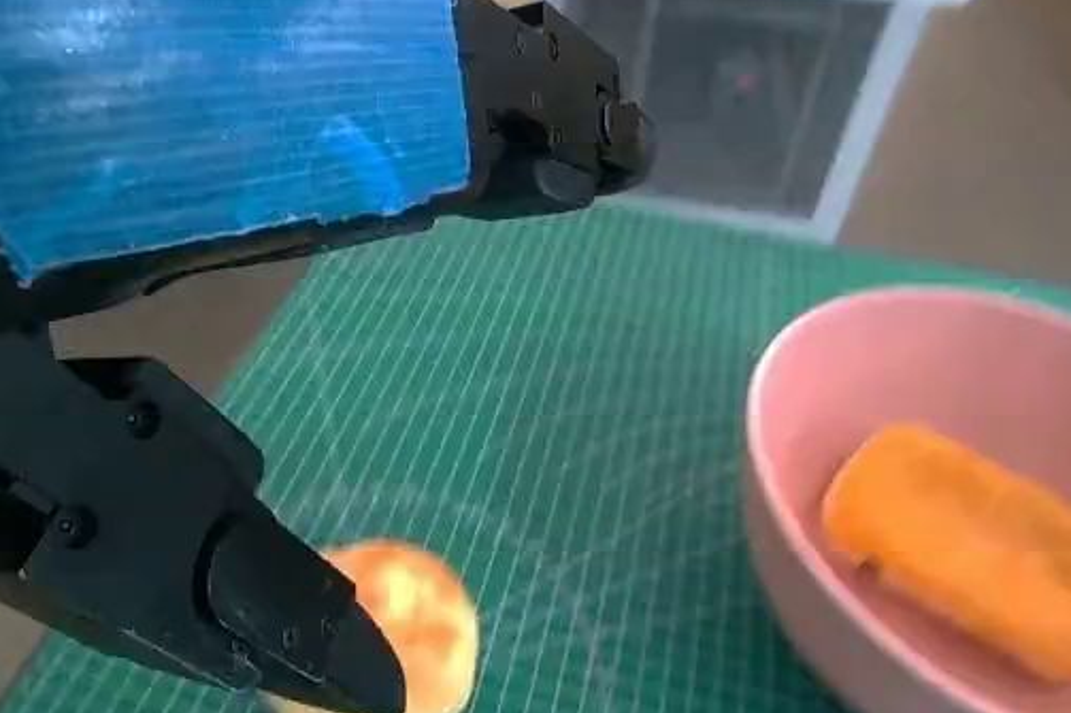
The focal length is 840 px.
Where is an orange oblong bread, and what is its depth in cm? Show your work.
Location: (982, 550)
Edge pixels: (945, 621), (1029, 480)
Apparent size = √((1029 - 945)² + (621 - 480)²) = 164 px
Physical size ≈ 5.7 cm
Distance = focal length · physical size / apparent size = 840 · 5.7 / 164 = 29.2 cm
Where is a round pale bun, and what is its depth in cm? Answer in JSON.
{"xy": [437, 641], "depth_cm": 27.7}
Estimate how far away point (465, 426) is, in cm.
40.4
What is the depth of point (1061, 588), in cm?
27.0
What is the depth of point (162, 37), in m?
0.060
